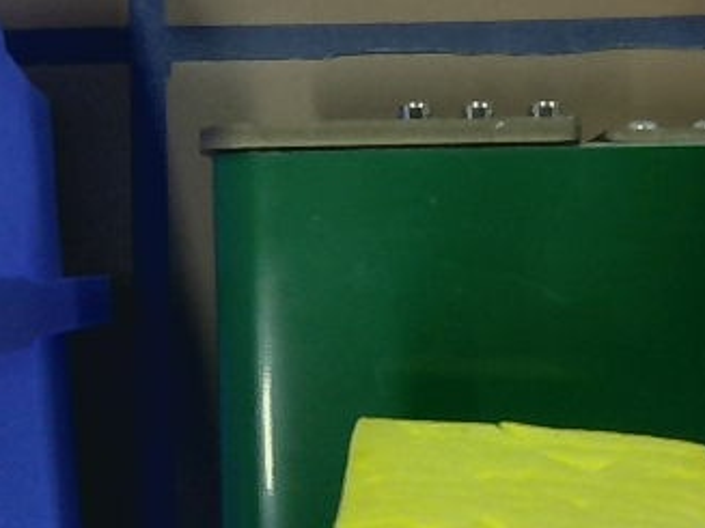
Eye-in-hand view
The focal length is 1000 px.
What distance is the spot at <460, 48> from the camera at? -> 0.279 metres
From the camera's point of view, how much farther is the spot at <328, 14> than the spot at <380, 190>? -> 0.070 metres
whether the spot at <7, 307> is farther from the viewer than the spot at <205, 162>
(Y/N) -> N
What is the true 3D distance from the spot at <328, 14> to the spot at <205, 162>? -> 0.054 metres
